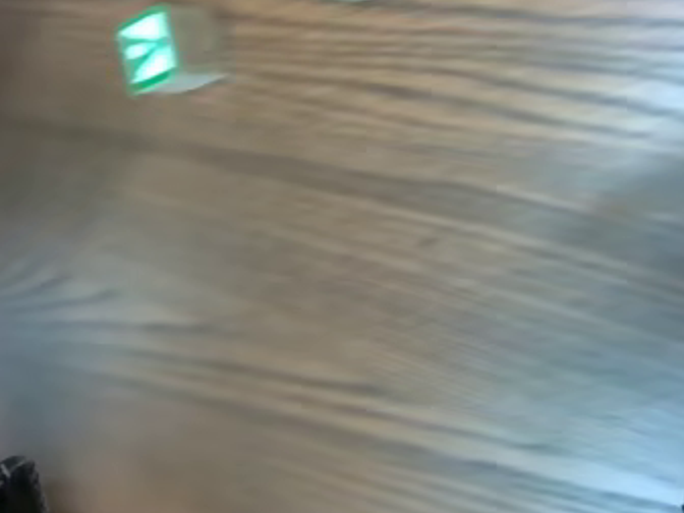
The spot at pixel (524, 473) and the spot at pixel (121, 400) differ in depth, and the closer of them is the spot at pixel (524, 473).
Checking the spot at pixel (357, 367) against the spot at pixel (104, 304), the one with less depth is the spot at pixel (357, 367).
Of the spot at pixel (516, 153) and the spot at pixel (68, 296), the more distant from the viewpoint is the spot at pixel (68, 296).
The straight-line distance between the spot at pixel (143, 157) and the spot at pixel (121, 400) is 0.153 metres.
